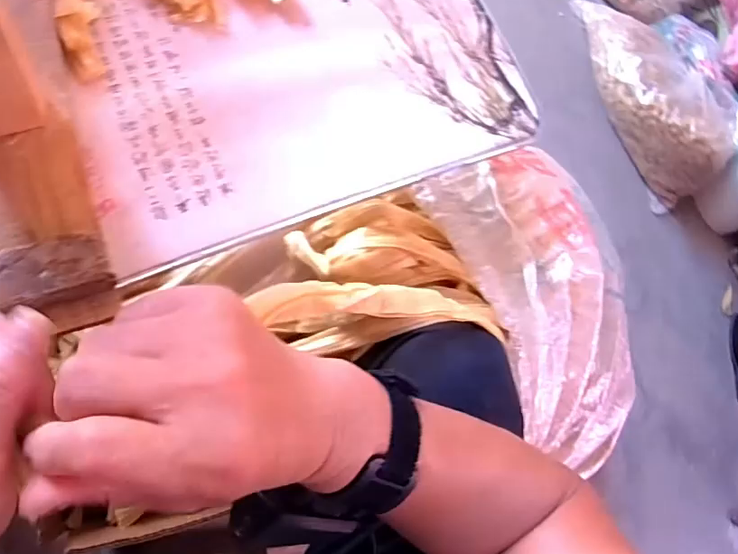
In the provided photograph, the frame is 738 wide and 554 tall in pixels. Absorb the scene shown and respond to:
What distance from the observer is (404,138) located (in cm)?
34.8

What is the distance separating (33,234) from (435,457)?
226 millimetres

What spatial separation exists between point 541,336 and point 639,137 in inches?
36.94

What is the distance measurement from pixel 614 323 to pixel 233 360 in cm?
58.0

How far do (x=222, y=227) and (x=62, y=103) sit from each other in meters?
0.11

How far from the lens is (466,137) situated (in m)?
0.37

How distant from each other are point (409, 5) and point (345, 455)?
1.035 feet

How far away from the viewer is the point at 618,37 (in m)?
1.18

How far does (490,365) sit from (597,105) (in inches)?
41.92

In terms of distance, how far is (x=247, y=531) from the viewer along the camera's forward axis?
0.820 ft

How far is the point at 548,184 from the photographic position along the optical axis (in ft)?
1.72

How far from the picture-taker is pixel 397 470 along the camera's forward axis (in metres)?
0.24

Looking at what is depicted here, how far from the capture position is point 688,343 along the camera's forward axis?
1.18 meters

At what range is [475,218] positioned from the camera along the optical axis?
476 mm

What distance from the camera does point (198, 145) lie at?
0.966ft

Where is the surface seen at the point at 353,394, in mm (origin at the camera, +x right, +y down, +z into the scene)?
(-6, 51, 240)

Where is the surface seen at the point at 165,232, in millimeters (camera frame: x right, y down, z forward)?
(-107, -24, 280)

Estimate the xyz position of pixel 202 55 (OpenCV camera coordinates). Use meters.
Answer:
(-0.096, -0.135, 0.305)
